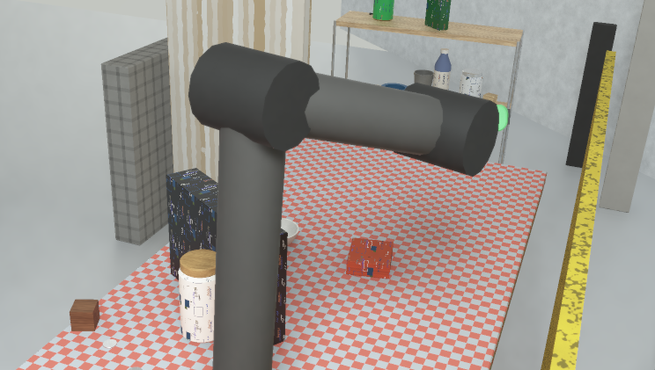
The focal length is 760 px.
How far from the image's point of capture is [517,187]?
1.71 metres

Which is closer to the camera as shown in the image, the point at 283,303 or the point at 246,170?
the point at 246,170

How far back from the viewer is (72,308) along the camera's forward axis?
114.8cm

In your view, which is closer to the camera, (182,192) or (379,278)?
(182,192)

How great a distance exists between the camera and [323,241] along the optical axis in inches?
56.91

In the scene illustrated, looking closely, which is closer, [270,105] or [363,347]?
[270,105]

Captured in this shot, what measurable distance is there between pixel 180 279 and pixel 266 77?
1.846ft

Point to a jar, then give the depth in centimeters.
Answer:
(197, 294), 109.7 centimeters

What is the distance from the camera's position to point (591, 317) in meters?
2.57

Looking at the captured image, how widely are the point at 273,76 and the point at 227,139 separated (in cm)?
7.7

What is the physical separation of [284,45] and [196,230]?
4.731 ft

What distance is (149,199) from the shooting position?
286.9 centimetres

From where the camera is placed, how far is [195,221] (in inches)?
46.56

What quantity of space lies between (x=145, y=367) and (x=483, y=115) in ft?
2.06

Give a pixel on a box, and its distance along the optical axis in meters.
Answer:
(370,258), 1.338 meters

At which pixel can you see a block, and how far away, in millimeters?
(84, 315), 1141 millimeters

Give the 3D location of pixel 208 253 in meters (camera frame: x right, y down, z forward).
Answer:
(-0.177, 0.102, 1.126)

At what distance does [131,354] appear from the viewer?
3.634 feet

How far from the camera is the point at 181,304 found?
1121 mm

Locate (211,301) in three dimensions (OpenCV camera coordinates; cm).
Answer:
(-16.9, 17.0, 110.8)
